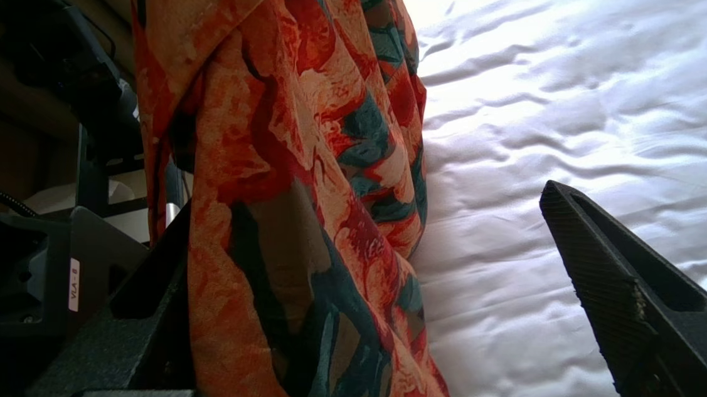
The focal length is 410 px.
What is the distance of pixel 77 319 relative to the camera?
0.291 meters

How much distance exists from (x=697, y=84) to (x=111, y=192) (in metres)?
0.770

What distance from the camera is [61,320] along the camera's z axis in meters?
0.279

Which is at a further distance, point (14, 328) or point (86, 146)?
point (86, 146)

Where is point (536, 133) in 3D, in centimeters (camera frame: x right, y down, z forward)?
(21.9, -7.8, 48.1)

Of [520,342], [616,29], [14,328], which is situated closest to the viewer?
[14,328]

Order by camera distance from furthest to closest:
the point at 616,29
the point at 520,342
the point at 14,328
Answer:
the point at 616,29, the point at 520,342, the point at 14,328

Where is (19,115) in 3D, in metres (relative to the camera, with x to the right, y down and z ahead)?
(-1.173, -0.292, 1.427)

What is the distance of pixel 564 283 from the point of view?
406 millimetres

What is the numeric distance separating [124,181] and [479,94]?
20.70 inches

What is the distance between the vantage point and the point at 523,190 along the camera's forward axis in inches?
18.03

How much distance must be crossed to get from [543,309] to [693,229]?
0.547ft

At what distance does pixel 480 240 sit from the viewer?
1.465 ft

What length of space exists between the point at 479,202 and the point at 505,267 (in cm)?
8.1

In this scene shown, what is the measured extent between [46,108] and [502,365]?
1636 millimetres

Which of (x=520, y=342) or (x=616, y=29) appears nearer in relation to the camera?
(x=520, y=342)

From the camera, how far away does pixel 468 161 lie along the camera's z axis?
49.2 cm

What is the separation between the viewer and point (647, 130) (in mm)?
443

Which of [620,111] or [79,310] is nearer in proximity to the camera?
[79,310]

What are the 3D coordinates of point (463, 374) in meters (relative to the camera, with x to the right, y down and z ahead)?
(0.111, 0.176, 0.397)

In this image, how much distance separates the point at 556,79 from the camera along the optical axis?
0.501 meters

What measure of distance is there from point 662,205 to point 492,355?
0.770 feet

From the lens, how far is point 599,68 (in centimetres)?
49.0
